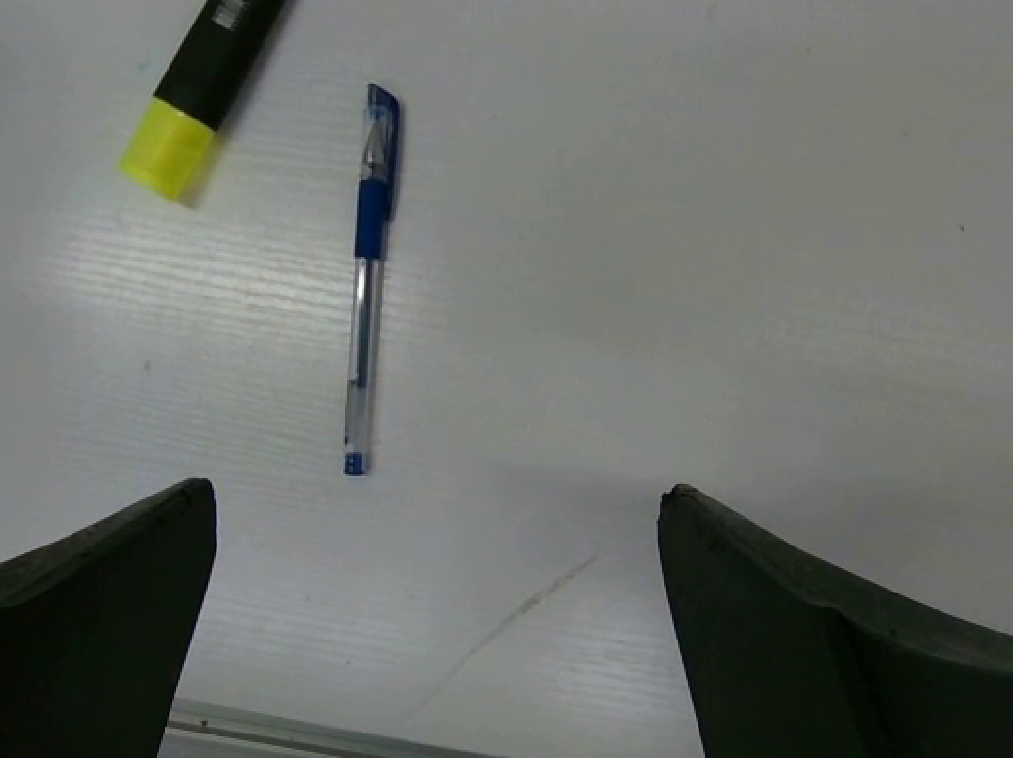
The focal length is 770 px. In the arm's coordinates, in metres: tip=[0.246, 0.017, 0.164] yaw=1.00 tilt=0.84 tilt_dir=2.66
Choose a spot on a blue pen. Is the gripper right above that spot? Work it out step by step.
Blue pen: at (375, 208)
Where the gripper would land: (493, 437)
Error right in the image ~ -0.044 m
Error up in the image ~ 0.087 m
Image right, in the arm's axes = (cos(yaw), sin(yaw)) = (cos(1.00), sin(1.00)) = (0.540, 0.841)
Image up, in the arm's axes = (-sin(yaw), cos(yaw)) = (-0.841, 0.540)
Move = error right * image right + error up * image up = -0.044 * (0.540, 0.841) + 0.087 * (-0.841, 0.540) = (-0.097, 0.010) m
New position = tip + move = (0.246, 0.017) + (-0.097, 0.010) = (0.149, 0.027) m
Length of the move = sqrt((-0.097)**2 + 0.010**2) = 0.098 m
Lined up (within 0.02 m)? 0.098 >= 0.02, so no
